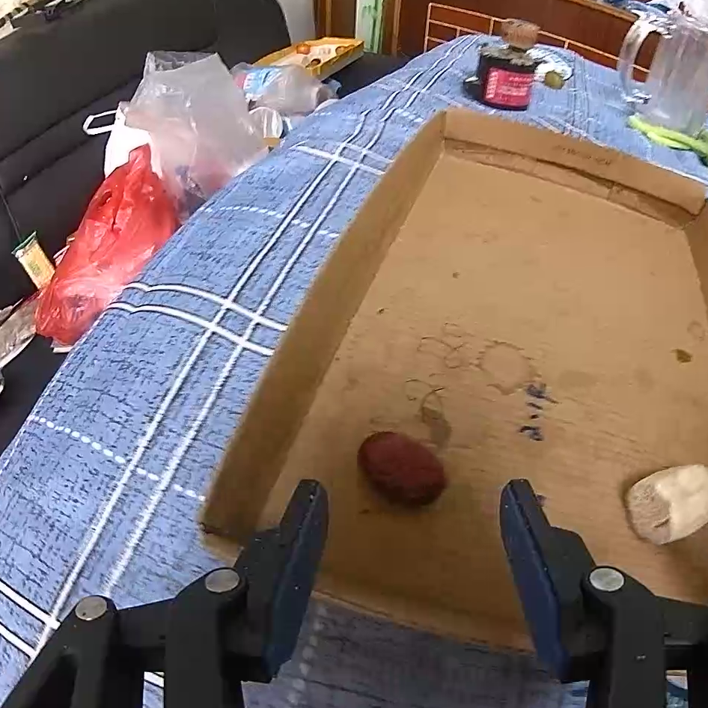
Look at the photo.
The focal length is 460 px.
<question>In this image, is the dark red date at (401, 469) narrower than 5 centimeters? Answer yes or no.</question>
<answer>Yes.</answer>
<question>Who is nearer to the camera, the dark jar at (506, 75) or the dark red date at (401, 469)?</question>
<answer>The dark red date.</answer>
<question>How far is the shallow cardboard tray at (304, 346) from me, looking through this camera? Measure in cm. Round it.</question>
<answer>About 17 centimeters.</answer>
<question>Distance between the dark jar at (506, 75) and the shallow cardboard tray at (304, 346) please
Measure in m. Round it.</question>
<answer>About 0.34 meters.</answer>
